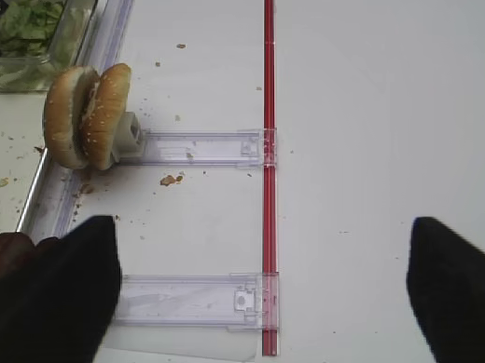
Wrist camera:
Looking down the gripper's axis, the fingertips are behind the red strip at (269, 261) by 0.186 metres.
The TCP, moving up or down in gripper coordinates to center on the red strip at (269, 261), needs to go 0.150 metres down.
